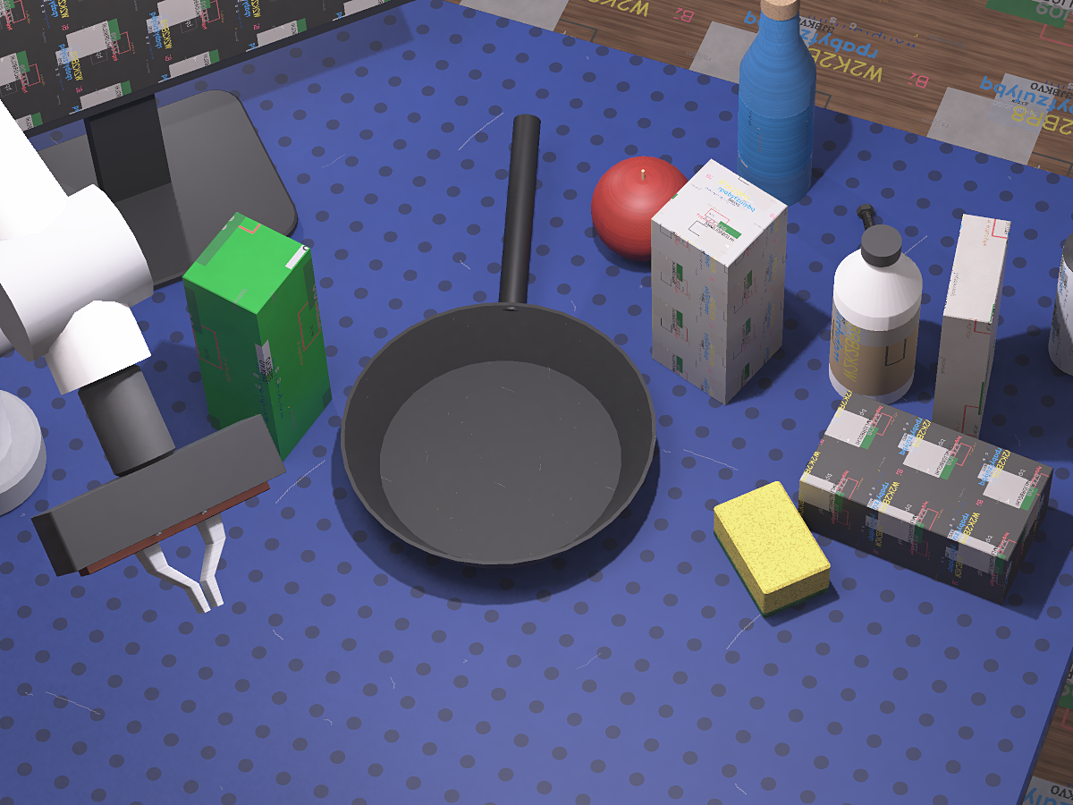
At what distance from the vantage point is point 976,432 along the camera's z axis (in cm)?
263.8

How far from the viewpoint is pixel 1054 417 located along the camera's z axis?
268.7 centimetres

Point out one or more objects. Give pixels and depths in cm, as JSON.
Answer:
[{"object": "bottle", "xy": [875, 318], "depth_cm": 260.2}]

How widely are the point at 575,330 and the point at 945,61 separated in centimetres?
113.3

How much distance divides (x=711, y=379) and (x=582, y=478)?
5.03 inches

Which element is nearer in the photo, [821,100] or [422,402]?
[422,402]

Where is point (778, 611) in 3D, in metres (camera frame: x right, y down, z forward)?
(0.180, 0.155, 2.593)

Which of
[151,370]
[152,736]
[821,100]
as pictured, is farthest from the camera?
[821,100]

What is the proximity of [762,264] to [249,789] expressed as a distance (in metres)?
0.544

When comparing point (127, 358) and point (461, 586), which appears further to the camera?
point (461, 586)

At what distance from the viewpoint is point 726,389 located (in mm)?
2686

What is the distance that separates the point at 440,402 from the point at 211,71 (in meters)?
0.317

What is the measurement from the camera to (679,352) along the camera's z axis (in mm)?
2695

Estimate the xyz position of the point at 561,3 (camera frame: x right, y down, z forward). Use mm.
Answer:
(27, -433, 3777)

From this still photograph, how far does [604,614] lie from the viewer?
8.533 feet

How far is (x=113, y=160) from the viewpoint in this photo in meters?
2.782

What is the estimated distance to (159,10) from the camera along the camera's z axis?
2.653 metres

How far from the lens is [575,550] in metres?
2.633
